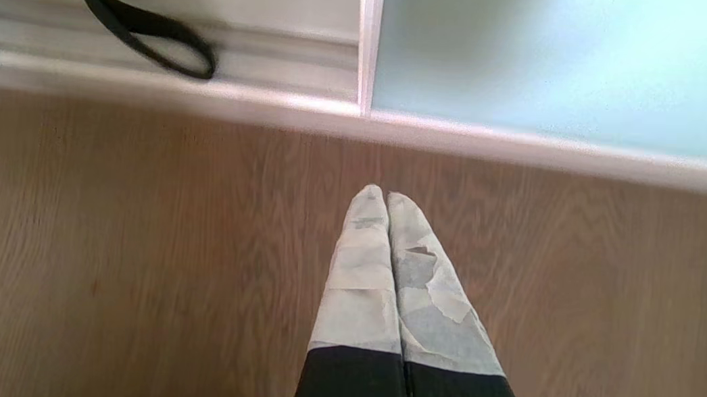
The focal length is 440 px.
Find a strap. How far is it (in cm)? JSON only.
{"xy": [129, 21], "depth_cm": 54.5}
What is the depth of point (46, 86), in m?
0.590
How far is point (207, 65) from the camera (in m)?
0.540
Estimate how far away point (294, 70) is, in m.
0.540
